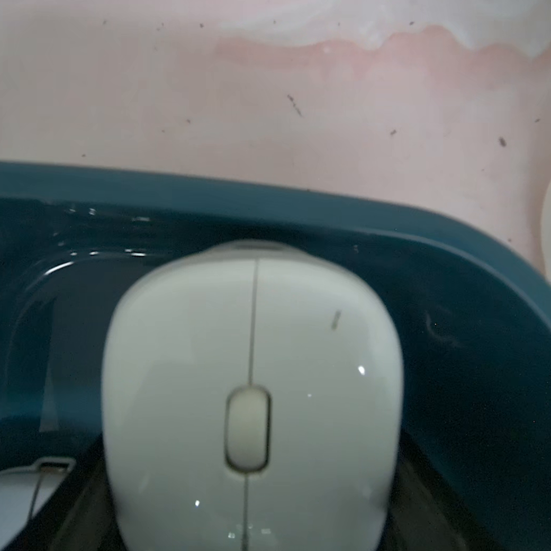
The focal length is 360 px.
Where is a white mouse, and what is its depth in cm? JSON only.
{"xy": [226, 410], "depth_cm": 6.1}
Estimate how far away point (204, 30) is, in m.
0.128
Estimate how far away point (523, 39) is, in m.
0.137
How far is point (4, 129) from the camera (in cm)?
12.1
